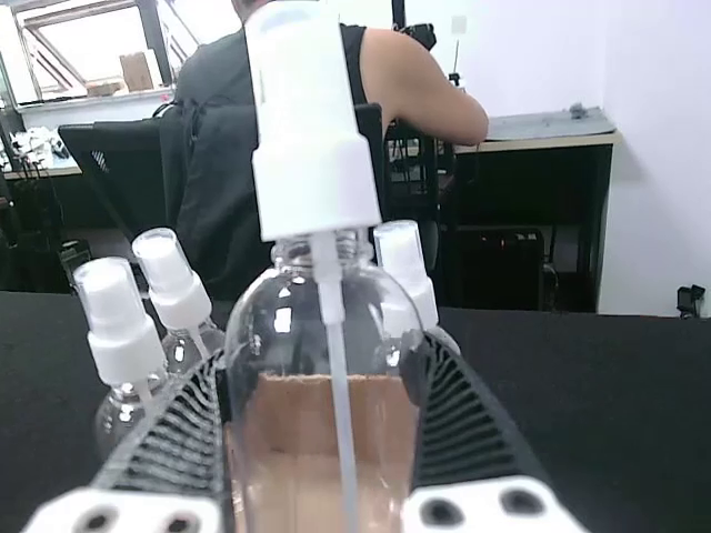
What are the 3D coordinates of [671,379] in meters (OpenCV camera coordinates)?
(0.201, 0.074, 0.315)

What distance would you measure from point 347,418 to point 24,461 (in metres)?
0.304

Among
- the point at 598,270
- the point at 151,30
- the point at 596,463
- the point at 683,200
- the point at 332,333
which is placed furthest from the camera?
the point at 151,30

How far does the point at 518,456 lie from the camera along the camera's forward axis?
0.086 m

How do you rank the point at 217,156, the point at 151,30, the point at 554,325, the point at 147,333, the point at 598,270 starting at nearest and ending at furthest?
the point at 147,333 → the point at 554,325 → the point at 217,156 → the point at 598,270 → the point at 151,30

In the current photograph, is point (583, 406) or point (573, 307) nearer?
point (583, 406)

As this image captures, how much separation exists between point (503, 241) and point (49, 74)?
226.3cm

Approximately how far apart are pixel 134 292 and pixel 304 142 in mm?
108

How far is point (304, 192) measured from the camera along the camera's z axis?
0.350ft

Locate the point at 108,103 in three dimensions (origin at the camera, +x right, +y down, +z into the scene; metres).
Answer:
(-1.109, -0.726, 2.340)

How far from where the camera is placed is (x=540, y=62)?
1.826 meters

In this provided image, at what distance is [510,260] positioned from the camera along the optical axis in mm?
1740

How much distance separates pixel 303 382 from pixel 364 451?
0.021 meters

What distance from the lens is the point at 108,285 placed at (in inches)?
6.84

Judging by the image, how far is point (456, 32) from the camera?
1853mm

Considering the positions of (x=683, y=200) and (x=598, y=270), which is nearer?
(x=683, y=200)

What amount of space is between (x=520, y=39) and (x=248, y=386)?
199.0cm

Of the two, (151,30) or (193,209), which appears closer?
(193,209)

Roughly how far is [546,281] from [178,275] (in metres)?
1.798

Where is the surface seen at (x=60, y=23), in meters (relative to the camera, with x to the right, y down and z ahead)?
(-1.337, -1.102, 2.343)

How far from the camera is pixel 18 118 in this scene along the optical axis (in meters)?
2.343

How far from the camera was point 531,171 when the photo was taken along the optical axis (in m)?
1.740

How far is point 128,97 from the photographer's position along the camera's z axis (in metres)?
2.304
